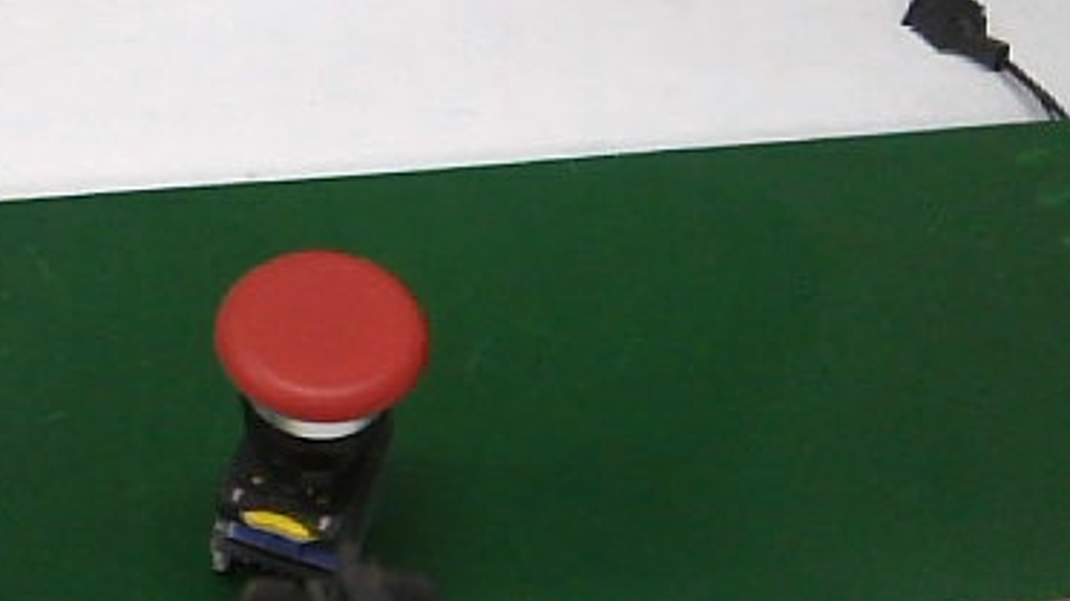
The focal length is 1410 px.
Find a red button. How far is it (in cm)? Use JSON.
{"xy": [320, 332], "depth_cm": 24.3}
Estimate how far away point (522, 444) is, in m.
0.33
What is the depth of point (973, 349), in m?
0.36
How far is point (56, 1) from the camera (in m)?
0.52
